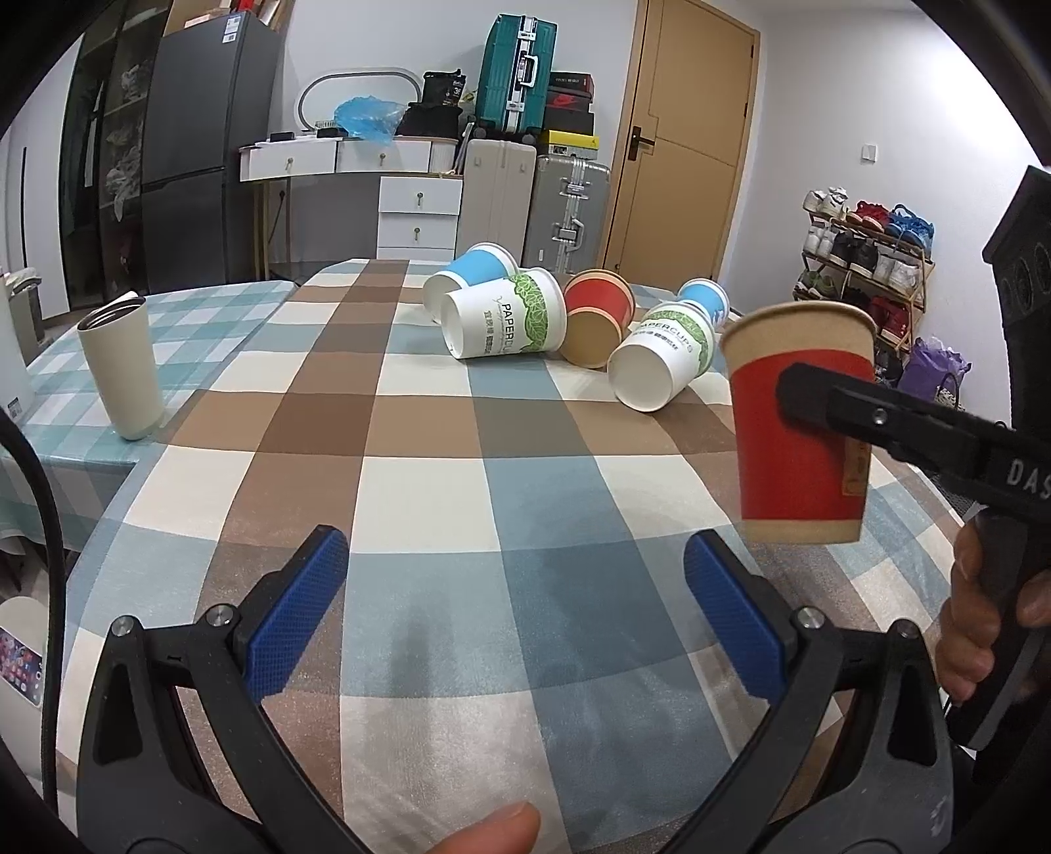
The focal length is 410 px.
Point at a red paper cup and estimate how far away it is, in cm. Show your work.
Position in the image: (596, 289)
Edges: (568, 283), (634, 309)
Size in pixels = sqrt((634 - 568)^2 + (309 - 283)^2) = 71 px
True size ≈ 6.5 cm
Distance from the camera = focal length * true size / size in pixels = 410 * 6.5 / 71 = 37.5 cm
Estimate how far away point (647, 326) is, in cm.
29.0
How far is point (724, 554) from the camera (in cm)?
9.4
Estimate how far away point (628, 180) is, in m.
2.082
